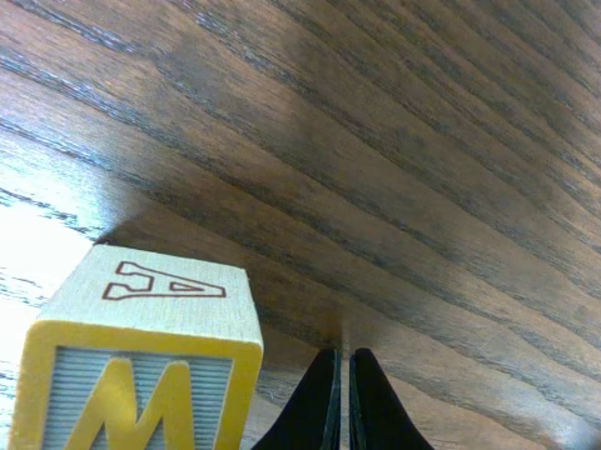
Question: Is it the point at <29, 155> or the point at <550, 118> that's closer to the camera?
Answer: point at <29, 155>

Question: Guess how far the point at <393, 314> is from the lens. Use cm. Just the number.
Answer: 10.0

Question: What's the camera depth reading for the point at <521, 268> in cm? Just the number.
Answer: 10.5

Question: how about the point at <138, 116>, is it farther than 5 centimeters from the camera
Return a boolean.
Answer: true

Question: Please compute the straight-line distance between the point at <550, 118> and the point at <28, 241>. Use cm. Just the number.
Answer: 11.6

Question: Let me know the depth of the point at <458, 140>. Use cm. Just the number.
Answer: 9.1

Question: Quick one: depth of the point at <28, 241> in cm? Just the number.
Answer: 7.8

Question: Next, the distance between the point at <521, 268> and the point at <138, 116>. Use cm. Just the number.
Answer: 9.9

